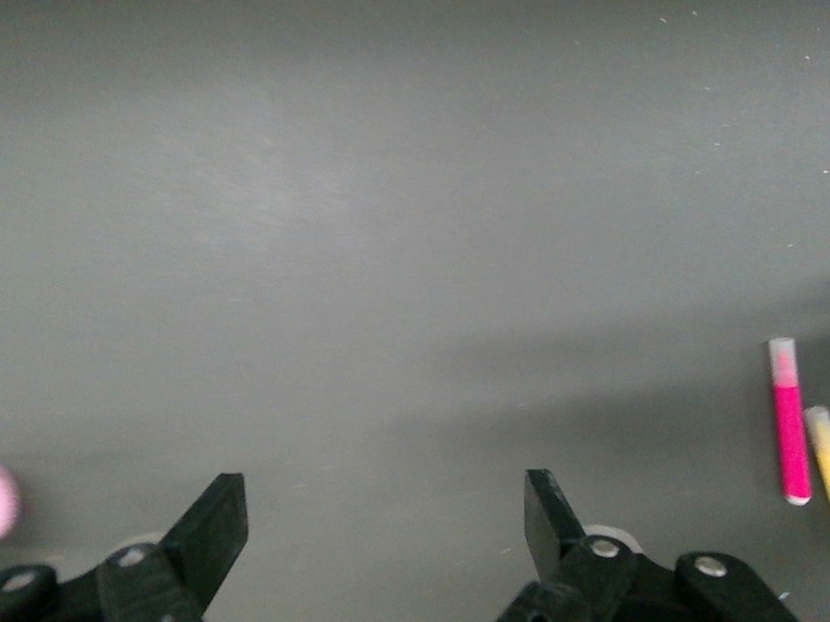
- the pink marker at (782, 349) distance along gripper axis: 21.6 cm
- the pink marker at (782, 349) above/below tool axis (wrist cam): 1.9 cm up
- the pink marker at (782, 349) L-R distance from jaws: 28.5 cm right
